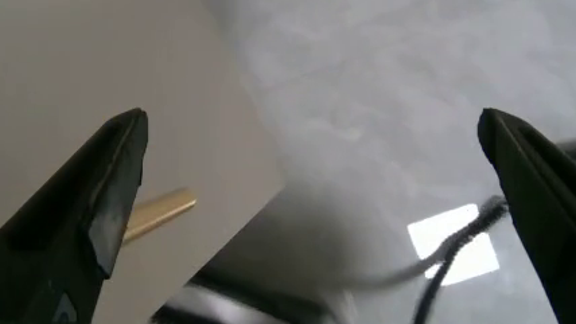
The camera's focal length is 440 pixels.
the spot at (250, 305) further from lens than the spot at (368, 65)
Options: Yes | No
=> No
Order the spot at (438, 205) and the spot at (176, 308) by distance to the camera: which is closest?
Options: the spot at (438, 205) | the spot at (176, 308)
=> the spot at (176, 308)
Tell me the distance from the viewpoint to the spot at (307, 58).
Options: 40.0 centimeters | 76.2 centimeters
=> 76.2 centimeters
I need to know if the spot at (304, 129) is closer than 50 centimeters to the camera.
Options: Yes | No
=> No
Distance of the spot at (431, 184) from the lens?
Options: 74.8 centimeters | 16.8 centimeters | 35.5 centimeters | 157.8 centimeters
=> 74.8 centimeters
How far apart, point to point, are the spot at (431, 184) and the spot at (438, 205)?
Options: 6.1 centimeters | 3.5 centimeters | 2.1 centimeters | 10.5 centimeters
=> 3.5 centimeters
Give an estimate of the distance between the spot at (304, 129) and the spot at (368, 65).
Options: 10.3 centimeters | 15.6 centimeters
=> 15.6 centimeters
